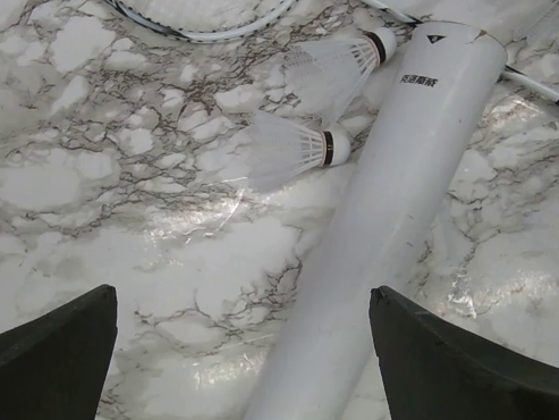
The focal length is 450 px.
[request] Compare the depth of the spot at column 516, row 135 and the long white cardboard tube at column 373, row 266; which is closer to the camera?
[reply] The long white cardboard tube at column 373, row 266
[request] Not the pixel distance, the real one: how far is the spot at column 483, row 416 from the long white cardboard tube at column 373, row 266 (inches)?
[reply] 8.9 in
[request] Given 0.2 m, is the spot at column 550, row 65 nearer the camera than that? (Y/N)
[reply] N
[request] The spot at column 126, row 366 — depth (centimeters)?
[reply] 37.5 cm
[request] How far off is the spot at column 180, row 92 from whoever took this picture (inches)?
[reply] 14.6 in
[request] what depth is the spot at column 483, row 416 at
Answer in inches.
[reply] 2.9 in
